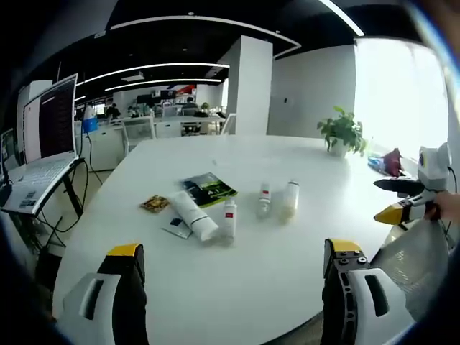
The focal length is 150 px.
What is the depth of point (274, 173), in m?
0.56
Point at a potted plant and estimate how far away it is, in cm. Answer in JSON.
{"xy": [342, 132], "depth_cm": 80.2}
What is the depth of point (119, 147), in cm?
196.9
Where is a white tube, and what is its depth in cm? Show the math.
Pixel: (191, 215)
Edges: (184, 223), (200, 208)
Span in the image = √((200 − 184)² + (223 − 208)²) = 22 px
Actual span ≈ 4.4 cm
Distance = focal length × actual span / span in the image = 150 × 4.4 / 22 = 30.0 cm
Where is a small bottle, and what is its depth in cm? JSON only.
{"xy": [264, 200], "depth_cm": 34.9}
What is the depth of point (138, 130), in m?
1.64
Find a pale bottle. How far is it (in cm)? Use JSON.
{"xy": [290, 200], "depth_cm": 33.8}
